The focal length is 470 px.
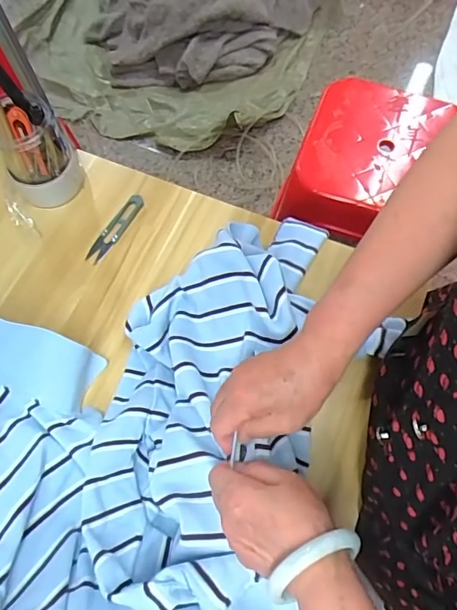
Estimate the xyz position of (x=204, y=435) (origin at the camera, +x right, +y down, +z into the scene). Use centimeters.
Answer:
(-2.2, 12.2, 44.2)

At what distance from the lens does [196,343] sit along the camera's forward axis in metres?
0.490

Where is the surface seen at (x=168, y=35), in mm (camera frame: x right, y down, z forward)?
(-203, -909, 1597)

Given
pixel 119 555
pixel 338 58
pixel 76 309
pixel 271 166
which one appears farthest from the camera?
pixel 338 58

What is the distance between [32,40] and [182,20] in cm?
55.2

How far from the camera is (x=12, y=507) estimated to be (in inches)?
16.55

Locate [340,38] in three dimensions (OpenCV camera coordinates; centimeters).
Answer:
(41.4, -98.9, 175.3)

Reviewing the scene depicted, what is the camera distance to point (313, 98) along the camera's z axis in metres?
1.636

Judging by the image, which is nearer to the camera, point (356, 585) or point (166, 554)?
point (356, 585)

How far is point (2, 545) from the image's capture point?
0.399 metres

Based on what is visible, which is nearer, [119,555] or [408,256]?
[408,256]

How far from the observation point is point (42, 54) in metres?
1.696

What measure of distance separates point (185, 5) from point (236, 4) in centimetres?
17.1

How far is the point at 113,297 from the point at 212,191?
1.009 m

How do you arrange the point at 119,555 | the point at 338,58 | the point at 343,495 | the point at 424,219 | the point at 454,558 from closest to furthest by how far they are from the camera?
the point at 454,558, the point at 424,219, the point at 119,555, the point at 343,495, the point at 338,58

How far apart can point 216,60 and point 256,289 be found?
1.420m

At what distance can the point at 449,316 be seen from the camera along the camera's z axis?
0.841 ft

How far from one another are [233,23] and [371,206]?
1.042 m

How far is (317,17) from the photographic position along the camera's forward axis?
1.748 metres

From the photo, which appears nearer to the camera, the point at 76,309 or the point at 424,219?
the point at 424,219

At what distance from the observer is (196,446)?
42.5 centimetres

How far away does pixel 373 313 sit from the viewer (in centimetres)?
32.9

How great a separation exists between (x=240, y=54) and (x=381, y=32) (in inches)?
22.44
